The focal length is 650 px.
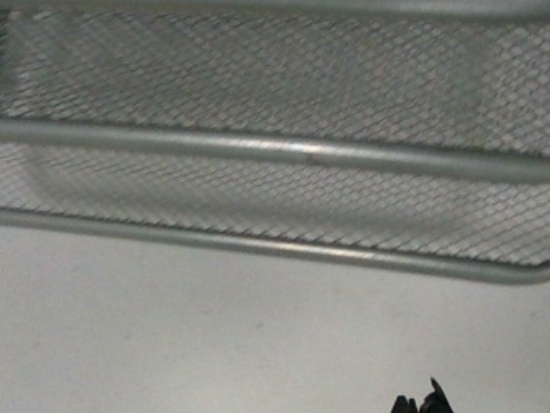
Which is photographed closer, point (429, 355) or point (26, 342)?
point (429, 355)

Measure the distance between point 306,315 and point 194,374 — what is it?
0.047 metres

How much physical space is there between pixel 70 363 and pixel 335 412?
10.5 centimetres

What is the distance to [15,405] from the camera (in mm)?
251

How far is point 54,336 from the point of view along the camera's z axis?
256 mm

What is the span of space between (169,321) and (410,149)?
13.4cm

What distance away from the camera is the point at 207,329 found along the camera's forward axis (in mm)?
238

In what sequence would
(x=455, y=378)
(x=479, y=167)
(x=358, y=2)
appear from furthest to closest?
(x=455, y=378) → (x=479, y=167) → (x=358, y=2)

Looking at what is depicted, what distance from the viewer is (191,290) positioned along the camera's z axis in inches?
9.63

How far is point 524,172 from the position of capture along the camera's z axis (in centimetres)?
13.7

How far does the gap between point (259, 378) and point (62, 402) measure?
0.078 m

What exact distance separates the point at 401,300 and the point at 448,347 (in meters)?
0.023

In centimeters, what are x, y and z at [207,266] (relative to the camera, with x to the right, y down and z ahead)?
(-2.5, 2.3, 24.6)

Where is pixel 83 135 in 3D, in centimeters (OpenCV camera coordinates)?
(-4.7, -1.7, 16.7)

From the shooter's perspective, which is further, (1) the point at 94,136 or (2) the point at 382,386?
(2) the point at 382,386

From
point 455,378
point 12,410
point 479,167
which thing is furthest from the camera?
point 12,410

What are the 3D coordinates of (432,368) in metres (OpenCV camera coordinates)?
(0.053, 0.055, 0.210)

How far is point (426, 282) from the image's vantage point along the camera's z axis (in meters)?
0.219

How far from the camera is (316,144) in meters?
0.151

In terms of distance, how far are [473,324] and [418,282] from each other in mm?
24

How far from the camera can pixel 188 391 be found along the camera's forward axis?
0.765ft

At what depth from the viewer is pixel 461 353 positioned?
0.685 ft
